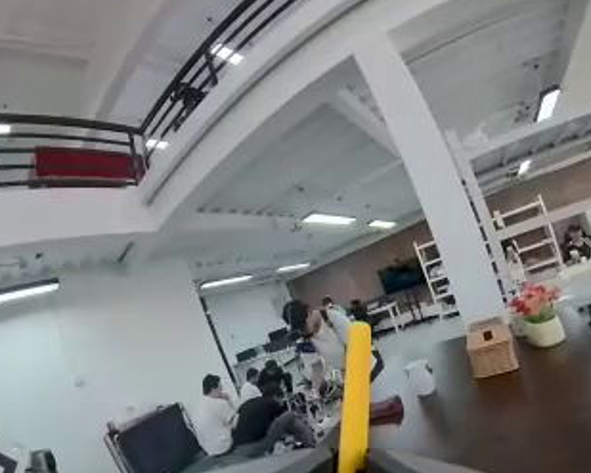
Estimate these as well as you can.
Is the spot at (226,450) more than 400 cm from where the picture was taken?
no
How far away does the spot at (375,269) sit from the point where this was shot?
around 499.9 cm
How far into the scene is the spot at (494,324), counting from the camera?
around 72.8 cm
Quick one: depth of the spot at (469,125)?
around 293.1 cm
